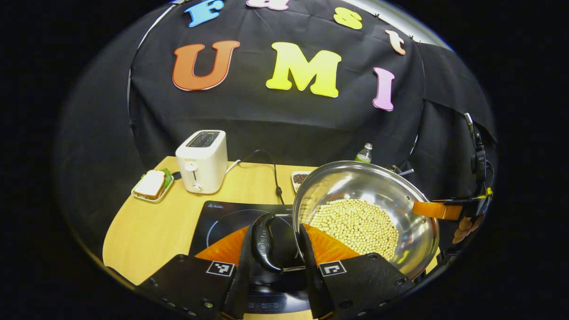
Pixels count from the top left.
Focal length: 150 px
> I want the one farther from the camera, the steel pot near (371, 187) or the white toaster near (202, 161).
The white toaster.
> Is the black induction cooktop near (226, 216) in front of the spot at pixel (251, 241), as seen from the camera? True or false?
False.
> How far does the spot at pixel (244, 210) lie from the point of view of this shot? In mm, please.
About 337 millimetres.
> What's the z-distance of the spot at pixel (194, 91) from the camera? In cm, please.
About 50.7 centimetres.
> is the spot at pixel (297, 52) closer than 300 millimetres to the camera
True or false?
False.
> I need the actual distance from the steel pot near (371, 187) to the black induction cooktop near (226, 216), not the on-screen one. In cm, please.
About 31.8 centimetres.
